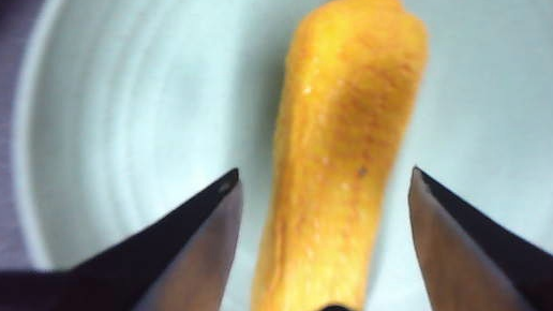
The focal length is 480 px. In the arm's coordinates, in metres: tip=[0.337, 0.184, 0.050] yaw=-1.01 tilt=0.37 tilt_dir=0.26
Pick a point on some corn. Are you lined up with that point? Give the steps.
Corn: pixel (345, 152)
Spot straight below the gripper: (326, 179)
Offset right in the picture ≈ 0.005 m
Offset up in the picture ≈ 0.008 m
Picture right, in the arm's axes = (cos(yaw), sin(yaw)) = (cos(-1.01), sin(-1.01)) = (0.532, -0.847)
Picture up, in the arm's axes = (-sin(yaw), cos(yaw)) = (0.847, 0.532)
Move = offset right × picture right + offset up × picture up = 0.005 × (0.532, -0.847) + 0.008 × (0.847, 0.532) = (0.009, 0.000) m
Goal = tip + move = (0.337, 0.184) + (0.009, 0.000) = (0.346, 0.184) m
Distance to move = √(0.009² + 0.000²) = 0.009 m
Lined up (within 0.02 m)? 0.009 < 0.02, so yes
